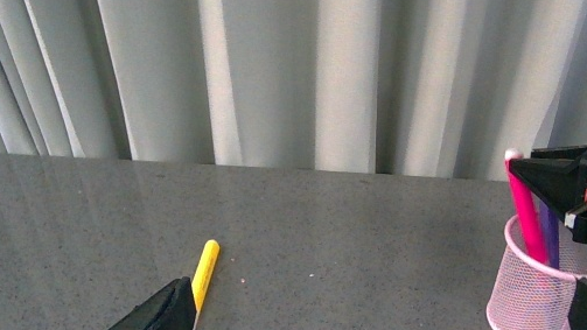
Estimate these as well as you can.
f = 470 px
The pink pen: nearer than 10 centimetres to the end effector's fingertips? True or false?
false
